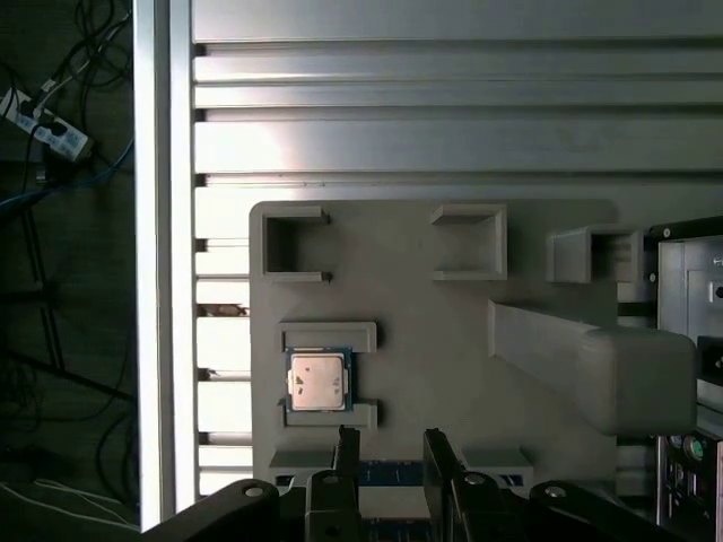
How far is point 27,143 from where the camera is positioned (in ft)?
3.47

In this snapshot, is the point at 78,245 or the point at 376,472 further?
the point at 78,245

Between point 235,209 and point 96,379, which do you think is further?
point 96,379

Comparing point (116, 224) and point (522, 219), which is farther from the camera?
point (116, 224)

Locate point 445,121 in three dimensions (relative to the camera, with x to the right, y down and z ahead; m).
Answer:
(0.051, -0.094, 0.269)

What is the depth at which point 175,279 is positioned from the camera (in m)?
0.27

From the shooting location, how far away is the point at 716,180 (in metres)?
0.27

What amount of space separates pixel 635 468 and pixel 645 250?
0.13 metres

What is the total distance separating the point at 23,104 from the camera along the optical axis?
1.08 meters

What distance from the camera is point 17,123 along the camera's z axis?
107.4cm

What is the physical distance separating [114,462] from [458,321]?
1.20 metres

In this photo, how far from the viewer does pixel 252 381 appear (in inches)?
10.56

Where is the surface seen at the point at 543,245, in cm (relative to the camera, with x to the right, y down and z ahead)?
(10.8, -1.9, 26.3)

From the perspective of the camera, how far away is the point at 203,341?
0.28m

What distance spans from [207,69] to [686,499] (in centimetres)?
36.5

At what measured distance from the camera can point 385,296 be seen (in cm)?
26.5

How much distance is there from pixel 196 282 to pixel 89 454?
1142mm
